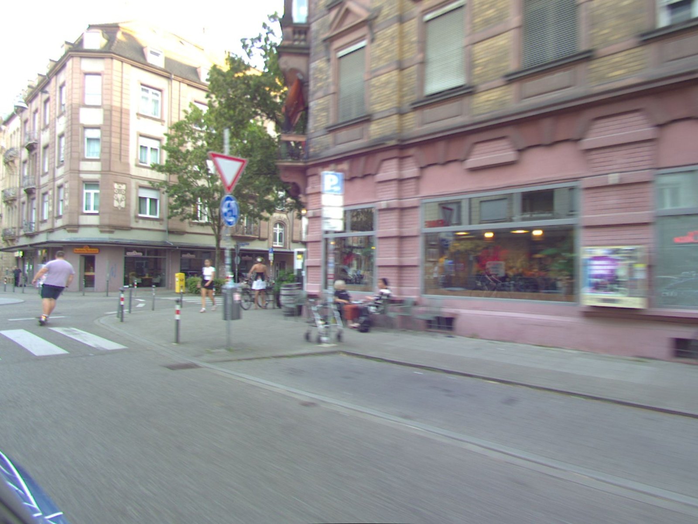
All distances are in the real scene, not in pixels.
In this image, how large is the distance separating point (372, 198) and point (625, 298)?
616cm

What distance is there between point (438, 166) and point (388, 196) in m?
1.44

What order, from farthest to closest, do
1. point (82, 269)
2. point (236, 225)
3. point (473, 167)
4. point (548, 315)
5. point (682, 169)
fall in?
point (236, 225) > point (82, 269) > point (473, 167) > point (548, 315) > point (682, 169)

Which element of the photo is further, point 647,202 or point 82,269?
point 82,269

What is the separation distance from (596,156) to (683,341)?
3.32 metres

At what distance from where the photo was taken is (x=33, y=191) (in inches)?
1396

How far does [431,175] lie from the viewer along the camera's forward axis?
10.1m

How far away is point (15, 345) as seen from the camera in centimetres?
878

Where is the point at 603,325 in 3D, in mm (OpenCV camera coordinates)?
(4473, 1073, 7498)

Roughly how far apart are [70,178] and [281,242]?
16.6m

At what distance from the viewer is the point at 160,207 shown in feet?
105

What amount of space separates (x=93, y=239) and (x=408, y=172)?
26.3m

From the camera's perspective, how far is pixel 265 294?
51.5ft

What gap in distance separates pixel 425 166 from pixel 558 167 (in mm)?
3006

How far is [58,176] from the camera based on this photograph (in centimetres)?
3152

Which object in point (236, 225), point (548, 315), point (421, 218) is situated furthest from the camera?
point (236, 225)

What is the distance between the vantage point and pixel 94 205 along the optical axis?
2984 centimetres

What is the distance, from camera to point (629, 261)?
6.99m

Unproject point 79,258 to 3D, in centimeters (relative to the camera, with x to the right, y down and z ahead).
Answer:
(-1767, -20, 2924)

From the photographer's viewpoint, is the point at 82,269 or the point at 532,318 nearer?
the point at 532,318

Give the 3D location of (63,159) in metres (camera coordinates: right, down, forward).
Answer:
(-19.98, -7.03, 31.27)

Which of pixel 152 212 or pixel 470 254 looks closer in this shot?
pixel 470 254

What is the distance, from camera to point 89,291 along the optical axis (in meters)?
29.5
